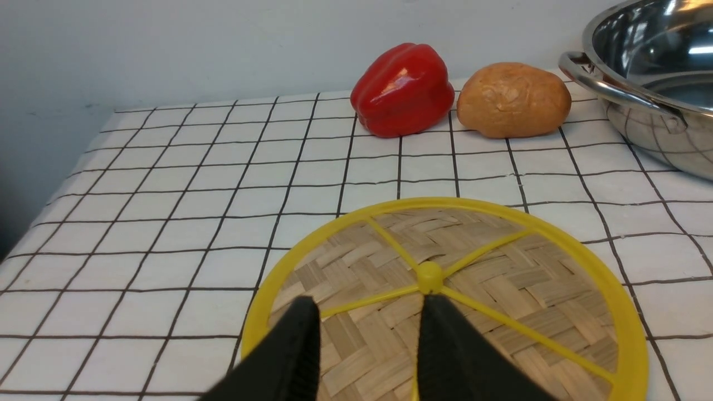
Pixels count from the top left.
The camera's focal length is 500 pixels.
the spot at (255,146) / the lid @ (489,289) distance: 28.2 centimeters
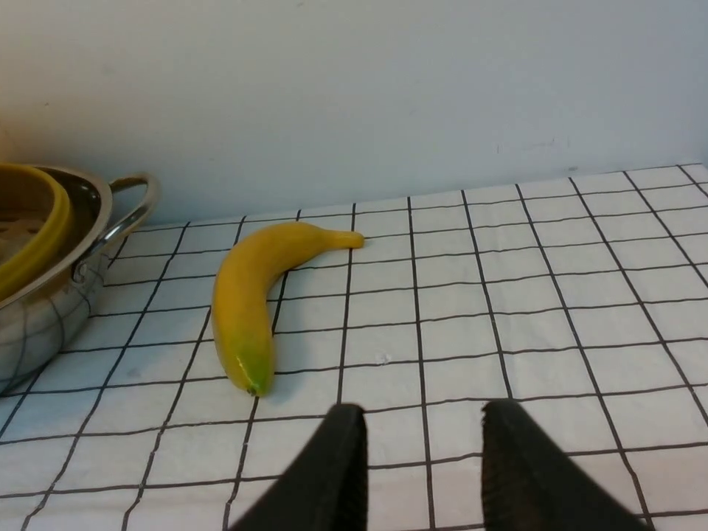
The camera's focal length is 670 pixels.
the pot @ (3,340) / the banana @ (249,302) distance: 13.3 centimeters
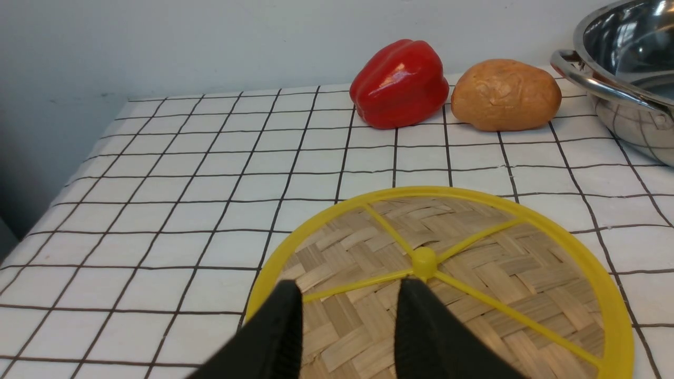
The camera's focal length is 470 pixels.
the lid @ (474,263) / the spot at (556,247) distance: 5.5 centimeters
